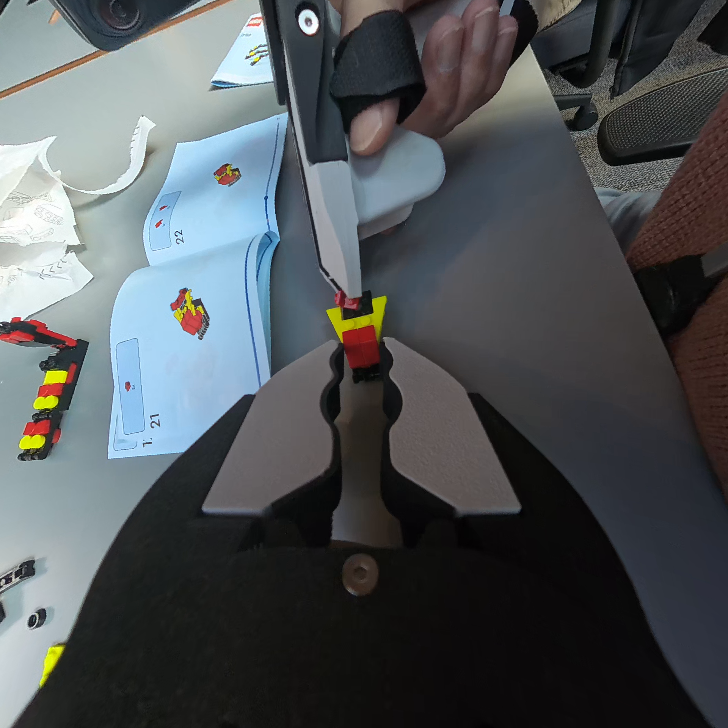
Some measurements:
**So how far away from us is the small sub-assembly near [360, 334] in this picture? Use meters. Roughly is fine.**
0.14 meters.

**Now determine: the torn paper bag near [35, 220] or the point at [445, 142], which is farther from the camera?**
The torn paper bag near [35, 220].

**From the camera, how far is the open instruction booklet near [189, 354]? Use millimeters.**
168 millimeters.

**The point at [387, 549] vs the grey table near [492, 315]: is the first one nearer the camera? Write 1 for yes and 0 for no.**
1

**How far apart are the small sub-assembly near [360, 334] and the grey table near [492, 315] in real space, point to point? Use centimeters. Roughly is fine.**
7 centimeters.

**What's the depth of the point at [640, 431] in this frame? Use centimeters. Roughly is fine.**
12 centimeters.

